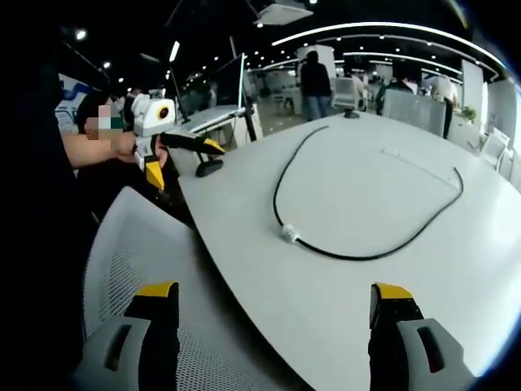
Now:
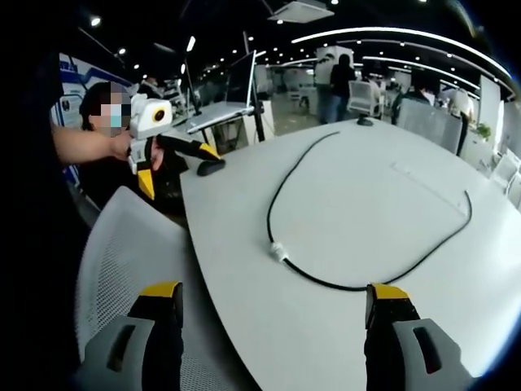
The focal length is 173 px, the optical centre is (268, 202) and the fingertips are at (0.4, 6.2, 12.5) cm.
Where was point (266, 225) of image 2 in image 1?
[273, 211]
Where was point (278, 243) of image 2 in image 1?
[288, 225]
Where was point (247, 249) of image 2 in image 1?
[258, 235]
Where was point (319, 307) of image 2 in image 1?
[335, 278]
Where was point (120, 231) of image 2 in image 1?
[127, 230]
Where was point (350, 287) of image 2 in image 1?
[358, 257]
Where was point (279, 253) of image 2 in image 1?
[291, 234]
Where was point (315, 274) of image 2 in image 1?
[327, 248]
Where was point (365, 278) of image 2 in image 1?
[369, 249]
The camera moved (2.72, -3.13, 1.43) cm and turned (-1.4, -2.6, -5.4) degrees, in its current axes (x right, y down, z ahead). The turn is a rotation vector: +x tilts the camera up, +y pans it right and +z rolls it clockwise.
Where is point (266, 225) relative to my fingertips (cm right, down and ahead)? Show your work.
Match in image 1: (273, 211)
Lens distortion: small
Without the rotation = (273, 211) rotated by (1.4, 2.6, 5.4) degrees = (280, 208)
Parallax in y = 208 - 225 = -17 px
Pixels from centre = 208 - 202 = 6 px
Depth = (focal length · move down - pixels from centre · move ahead) / parallax = (173 · (-3.13) - 6 · 1.43) / (-17) = (-541.49 - 8.58) / (-17) = -550.07 / (-17) = 32.4 cm
Right of the camera = (x - centre x) · depth / focal length = (266 - 268) · 32.4 / 173 = -0.4 cm
Down from the camera = (y - centre y) · depth / focal length = (225 - 202) · 32.4 / 173 = 4.3 cm
Offset = (right, down, depth) - fingertips = (-0.4, 4.3, 32.4) - (0.4, 6.2, 12.5) = (-0.8, -1.9, 19.9) cm
Is that point where the fingertips would close? no
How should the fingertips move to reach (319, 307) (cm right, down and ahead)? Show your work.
Match in image 1: (335, 278)
Lens distortion: too large to triangulate
Estimated depth ≈ 19.3 cm
Right of the camera ≈ 6.9 cm
Down from the camera ≈ 14.1 cm
Offset = (right, down, depth) - fingertips = (6.9, 14.1, 19.3) - (0.4, 6.2, 12.5) = (6.5, 7.9, 6.8) cm
Is that point where the fingertips would close? no
